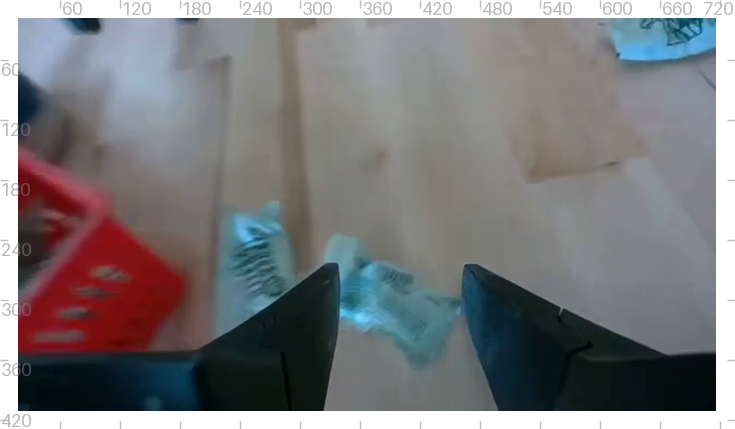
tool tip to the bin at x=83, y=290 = 3.7 in.
